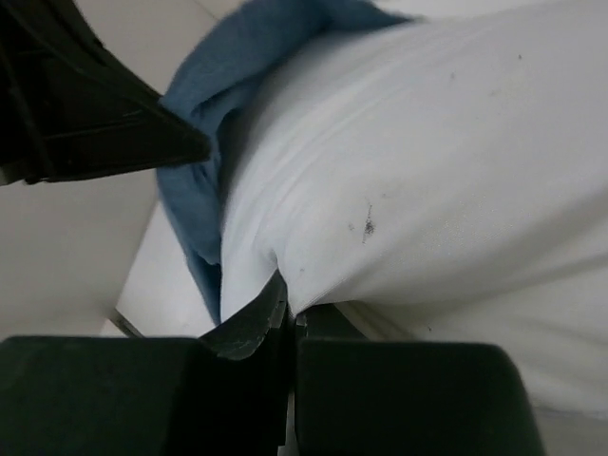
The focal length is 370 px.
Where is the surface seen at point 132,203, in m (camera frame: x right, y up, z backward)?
(-0.397, 0.042, -0.828)

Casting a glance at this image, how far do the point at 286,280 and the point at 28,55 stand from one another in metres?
0.162

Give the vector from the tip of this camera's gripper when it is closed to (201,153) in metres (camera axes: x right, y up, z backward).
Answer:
(-0.051, 0.055, -0.045)

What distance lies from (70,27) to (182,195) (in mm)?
97

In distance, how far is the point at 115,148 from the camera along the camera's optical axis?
19.1cm

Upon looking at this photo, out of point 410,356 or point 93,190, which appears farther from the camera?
point 93,190

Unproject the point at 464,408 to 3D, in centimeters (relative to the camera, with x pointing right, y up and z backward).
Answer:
(1.2, -1.5, -3.0)

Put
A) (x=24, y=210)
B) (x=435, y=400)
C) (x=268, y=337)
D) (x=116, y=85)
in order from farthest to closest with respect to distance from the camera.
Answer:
(x=24, y=210)
(x=116, y=85)
(x=268, y=337)
(x=435, y=400)

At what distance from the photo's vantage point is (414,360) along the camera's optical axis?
0.033 m

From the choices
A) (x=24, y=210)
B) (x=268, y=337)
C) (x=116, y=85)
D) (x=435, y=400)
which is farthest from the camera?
(x=24, y=210)

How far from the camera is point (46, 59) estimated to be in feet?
0.565

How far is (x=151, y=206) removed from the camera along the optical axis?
2.806ft

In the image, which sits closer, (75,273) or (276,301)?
(276,301)

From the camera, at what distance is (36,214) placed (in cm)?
70.1

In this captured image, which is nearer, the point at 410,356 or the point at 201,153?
the point at 410,356

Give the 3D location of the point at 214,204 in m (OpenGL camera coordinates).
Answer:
(-0.056, 0.010, -0.214)

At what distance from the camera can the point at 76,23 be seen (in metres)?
0.188

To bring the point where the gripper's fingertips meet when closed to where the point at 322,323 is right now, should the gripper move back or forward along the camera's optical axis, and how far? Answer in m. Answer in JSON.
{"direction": "back", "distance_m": 0.062}

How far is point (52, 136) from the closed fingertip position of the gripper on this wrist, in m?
0.141

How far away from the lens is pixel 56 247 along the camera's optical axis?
73.7 cm

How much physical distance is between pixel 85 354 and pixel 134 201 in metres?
0.882

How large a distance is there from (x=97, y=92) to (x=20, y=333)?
30.17 inches

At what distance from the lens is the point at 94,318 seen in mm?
817

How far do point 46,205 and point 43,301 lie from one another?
0.195m

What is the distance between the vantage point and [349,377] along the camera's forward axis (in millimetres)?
32

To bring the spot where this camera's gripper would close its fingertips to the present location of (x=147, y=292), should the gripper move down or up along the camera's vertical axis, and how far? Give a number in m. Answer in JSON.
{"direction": "down", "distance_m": 0.121}
